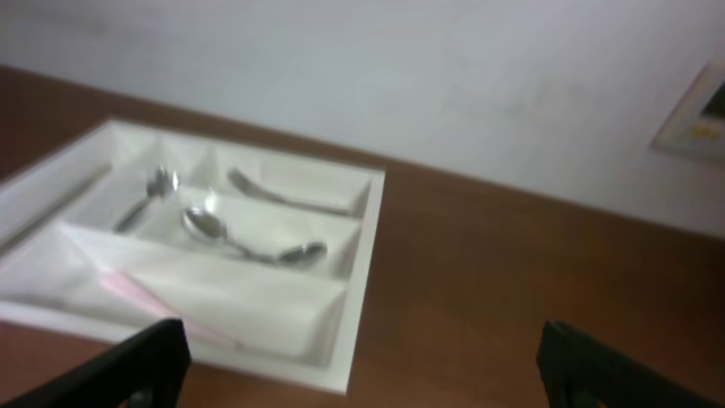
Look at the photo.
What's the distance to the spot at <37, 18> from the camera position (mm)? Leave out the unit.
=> 708
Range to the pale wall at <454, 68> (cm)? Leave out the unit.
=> 58.1
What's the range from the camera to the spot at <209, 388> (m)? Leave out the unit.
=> 0.328
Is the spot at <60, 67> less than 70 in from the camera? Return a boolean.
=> True
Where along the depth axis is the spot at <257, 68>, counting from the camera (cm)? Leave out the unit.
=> 65.9
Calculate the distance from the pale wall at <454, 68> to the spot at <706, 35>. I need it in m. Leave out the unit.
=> 0.322
